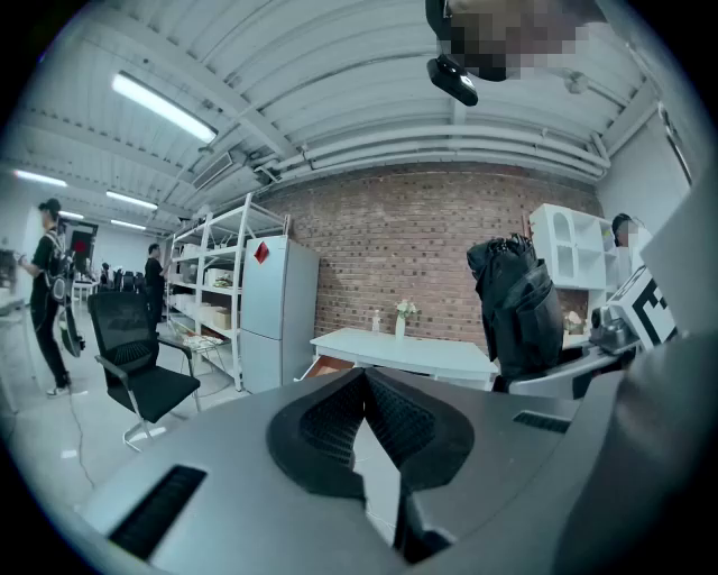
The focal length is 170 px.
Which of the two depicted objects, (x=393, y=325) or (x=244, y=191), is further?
(x=244, y=191)

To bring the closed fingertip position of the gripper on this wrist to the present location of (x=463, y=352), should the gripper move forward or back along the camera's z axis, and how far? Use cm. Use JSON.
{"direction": "forward", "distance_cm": 95.6}

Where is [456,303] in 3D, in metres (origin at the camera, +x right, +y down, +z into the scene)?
(0.840, 0.150, 1.362)

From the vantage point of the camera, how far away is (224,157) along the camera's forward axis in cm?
146.0

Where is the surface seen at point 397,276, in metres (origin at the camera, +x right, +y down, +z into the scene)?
(0.350, -0.091, 1.544)

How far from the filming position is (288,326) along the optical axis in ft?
4.41

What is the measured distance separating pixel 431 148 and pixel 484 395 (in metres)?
2.00

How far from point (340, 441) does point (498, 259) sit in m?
0.20

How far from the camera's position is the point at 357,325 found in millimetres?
1646

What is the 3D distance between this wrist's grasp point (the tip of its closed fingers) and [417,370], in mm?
951

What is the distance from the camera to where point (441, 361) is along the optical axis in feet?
3.03

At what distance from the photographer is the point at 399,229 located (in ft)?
5.11

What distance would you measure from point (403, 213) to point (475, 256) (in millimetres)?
1562

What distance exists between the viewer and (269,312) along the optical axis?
4.112ft

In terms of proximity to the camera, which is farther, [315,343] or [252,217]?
[252,217]

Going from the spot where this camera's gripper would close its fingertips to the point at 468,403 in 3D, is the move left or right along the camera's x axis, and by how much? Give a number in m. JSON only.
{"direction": "right", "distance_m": 0.040}

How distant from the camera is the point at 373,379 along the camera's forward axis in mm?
95

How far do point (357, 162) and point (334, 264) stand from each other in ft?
3.69

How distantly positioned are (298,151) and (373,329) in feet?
7.77

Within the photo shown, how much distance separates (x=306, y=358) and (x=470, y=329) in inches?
62.29

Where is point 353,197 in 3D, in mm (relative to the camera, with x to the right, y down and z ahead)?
(-66, -987, 1735)

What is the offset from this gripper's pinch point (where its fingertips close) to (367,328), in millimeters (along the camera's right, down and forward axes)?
(65, 353, 1501)

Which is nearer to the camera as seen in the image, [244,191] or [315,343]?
[315,343]

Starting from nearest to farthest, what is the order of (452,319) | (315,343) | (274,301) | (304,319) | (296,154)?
(315,343) < (274,301) < (452,319) < (304,319) < (296,154)

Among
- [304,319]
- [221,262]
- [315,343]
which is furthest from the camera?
[221,262]

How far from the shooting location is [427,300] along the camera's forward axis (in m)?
1.44

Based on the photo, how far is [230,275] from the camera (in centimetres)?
162.4
